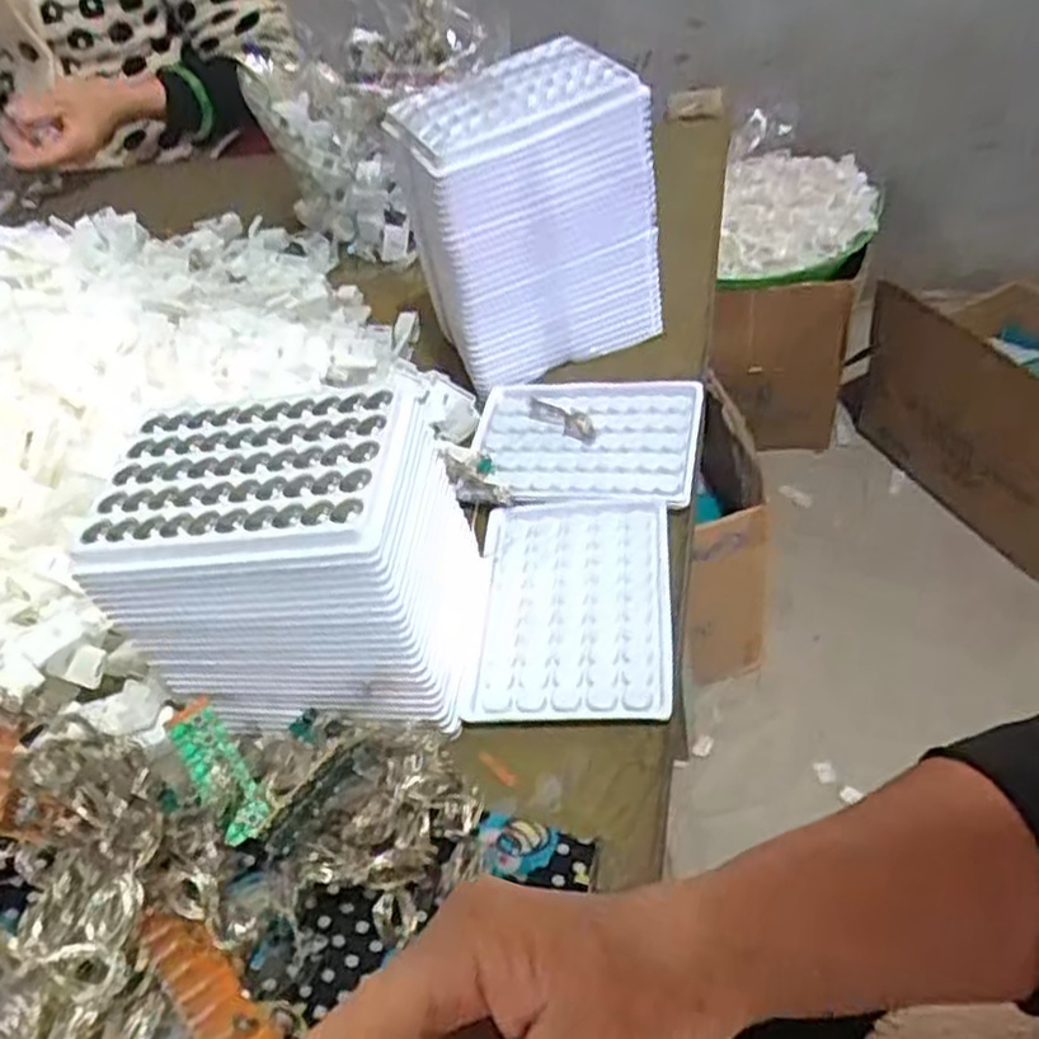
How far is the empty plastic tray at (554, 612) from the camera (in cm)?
43.2
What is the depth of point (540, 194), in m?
0.497
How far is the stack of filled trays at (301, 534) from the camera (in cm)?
39.2
